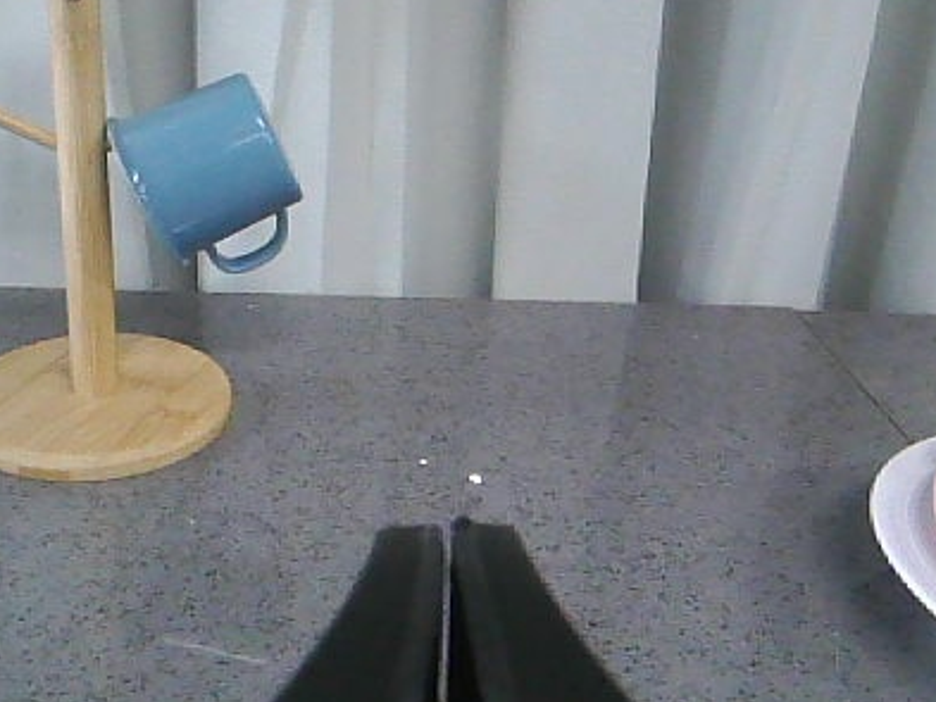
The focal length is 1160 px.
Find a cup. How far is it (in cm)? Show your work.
Pixel: (203, 158)
Edges: (146, 211), (280, 150)
Size in pixels = √((280 − 146)² + (211 − 150)²) = 147 px
True size ≈ 6.5 cm
Distance from the camera = focal length × true size ÷ size in pixels = 1160 × 6.5 ÷ 147 = 51.3 cm
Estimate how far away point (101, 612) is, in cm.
45.1
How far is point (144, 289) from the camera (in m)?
0.73
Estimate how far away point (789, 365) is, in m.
0.70
